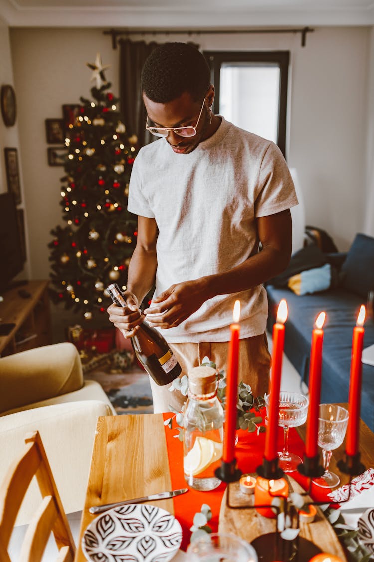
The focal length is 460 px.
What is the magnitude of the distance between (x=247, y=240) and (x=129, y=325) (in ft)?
1.45

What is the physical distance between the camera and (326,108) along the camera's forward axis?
14.1 feet

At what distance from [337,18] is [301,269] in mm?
2256

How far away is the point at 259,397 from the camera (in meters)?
1.34

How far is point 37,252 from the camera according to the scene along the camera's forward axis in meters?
4.34

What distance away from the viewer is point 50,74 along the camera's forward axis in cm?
402

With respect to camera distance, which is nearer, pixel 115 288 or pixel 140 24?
pixel 115 288

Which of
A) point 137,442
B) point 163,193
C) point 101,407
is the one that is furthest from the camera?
point 101,407

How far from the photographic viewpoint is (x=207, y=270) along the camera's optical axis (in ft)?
4.32

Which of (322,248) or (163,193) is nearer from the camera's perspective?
(163,193)

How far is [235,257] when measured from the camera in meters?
1.33

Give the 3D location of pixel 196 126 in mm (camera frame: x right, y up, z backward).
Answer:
(25, 402, -1191)

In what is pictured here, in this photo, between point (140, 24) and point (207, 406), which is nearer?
point (207, 406)

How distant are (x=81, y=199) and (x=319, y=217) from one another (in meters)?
2.37

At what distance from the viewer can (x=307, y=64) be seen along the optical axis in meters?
4.18

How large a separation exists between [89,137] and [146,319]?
2.63 metres

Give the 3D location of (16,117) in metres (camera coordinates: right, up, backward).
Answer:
(-1.48, 1.42, -3.97)

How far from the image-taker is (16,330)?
8.32 feet

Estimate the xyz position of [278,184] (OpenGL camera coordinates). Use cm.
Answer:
(25, 26, -126)

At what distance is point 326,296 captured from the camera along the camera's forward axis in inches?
134

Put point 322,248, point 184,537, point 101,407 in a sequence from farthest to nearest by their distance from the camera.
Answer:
point 322,248, point 101,407, point 184,537

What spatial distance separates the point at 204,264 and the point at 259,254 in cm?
16

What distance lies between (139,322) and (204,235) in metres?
0.33
